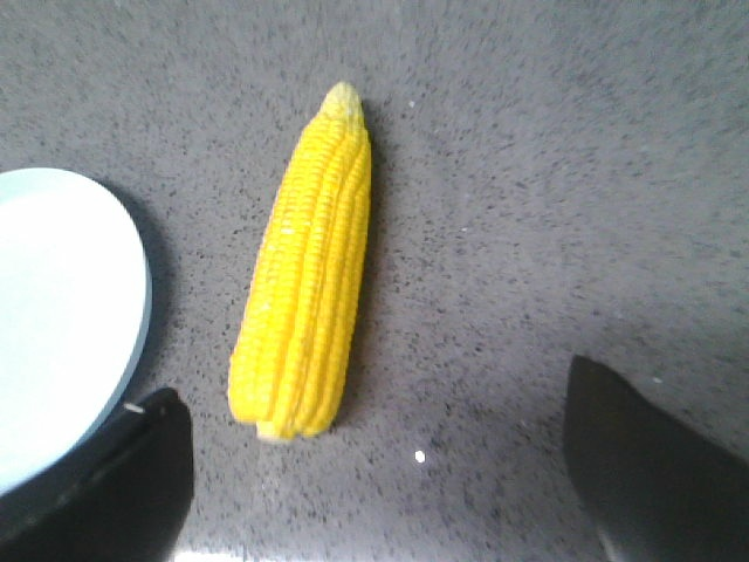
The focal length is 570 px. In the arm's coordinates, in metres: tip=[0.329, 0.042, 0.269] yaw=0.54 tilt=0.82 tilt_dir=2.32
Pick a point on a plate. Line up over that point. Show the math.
Plate: at (74, 266)
Spot straight below the gripper: (463, 484)
Offset right in the image ≈ -0.209 m
Offset up in the image ≈ 0.123 m
Image right, in the arm's axes = (cos(yaw), sin(yaw)) = (cos(0.54), sin(0.54)) = (0.858, 0.514)
Image up, in the arm's axes = (-sin(yaw), cos(yaw)) = (-0.514, 0.858)
Move = offset right * image right + offset up * image up = -0.209 * (0.858, 0.514) + 0.123 * (-0.514, 0.858) = (-0.243, -0.002) m
Target = tip + move = (0.329, 0.042) + (-0.243, -0.002) = (0.086, 0.040) m
Length of the move = sqrt((-0.243)^2 + (-0.002)^2) = 0.243 m
Lined up before the move (within 0.02 m)? 0.243 >= 0.02, so no
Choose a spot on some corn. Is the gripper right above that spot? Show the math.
Corn: at (289, 357)
Spot straight below the gripper: (463, 484)
Offset right in the image ≈ -0.063 m
Offset up in the image ≈ 0.048 m
Image right, in the arm's axes = (cos(yaw), sin(yaw)) = (cos(0.54), sin(0.54)) = (0.858, 0.514)
Image up, in the arm's axes = (-sin(yaw), cos(yaw)) = (-0.514, 0.858)
Move = offset right * image right + offset up * image up = -0.063 * (0.858, 0.514) + 0.048 * (-0.514, 0.858) = (-0.079, 0.009) m
Target = tip + move = (0.329, 0.042) + (-0.079, 0.009) = (0.250, 0.051) m
Length of the move = sqrt((-0.079)^2 + 0.009^2) = 0.080 m
Lined up (within 0.02 m)? 0.080 >= 0.02, so no
